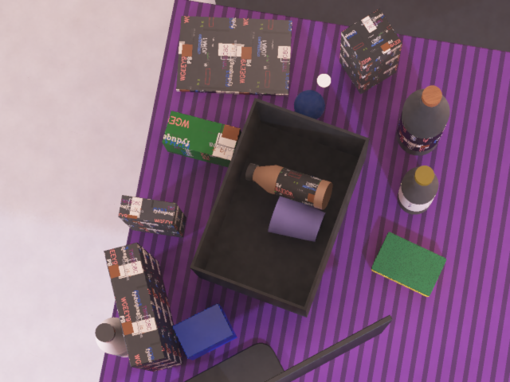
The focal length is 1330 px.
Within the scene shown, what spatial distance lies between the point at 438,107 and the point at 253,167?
0.344m

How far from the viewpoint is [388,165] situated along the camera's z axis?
7.651 feet

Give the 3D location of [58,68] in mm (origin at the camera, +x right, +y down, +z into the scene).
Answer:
(-454, -285, 3071)

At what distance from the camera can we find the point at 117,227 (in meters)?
3.004

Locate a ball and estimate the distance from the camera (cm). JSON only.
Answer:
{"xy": [309, 103], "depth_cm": 230.1}

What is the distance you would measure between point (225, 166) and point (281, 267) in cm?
20.4

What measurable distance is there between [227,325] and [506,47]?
112.3cm

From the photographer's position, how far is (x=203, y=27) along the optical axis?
237.5 centimetres

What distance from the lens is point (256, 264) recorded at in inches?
91.02

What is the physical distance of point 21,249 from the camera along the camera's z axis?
9.864 feet

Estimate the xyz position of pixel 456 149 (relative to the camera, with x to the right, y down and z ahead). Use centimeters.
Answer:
(35.3, -7.3, 233.1)

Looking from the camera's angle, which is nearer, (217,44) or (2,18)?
(217,44)

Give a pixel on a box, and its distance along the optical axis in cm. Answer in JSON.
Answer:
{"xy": [370, 51], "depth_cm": 216.5}

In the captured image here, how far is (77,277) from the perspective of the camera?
117.72 inches

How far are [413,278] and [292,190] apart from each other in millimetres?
262

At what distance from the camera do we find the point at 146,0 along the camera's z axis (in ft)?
10.128

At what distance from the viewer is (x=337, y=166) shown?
2333 millimetres

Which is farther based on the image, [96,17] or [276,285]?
[96,17]

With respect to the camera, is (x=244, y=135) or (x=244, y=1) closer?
(x=244, y=135)
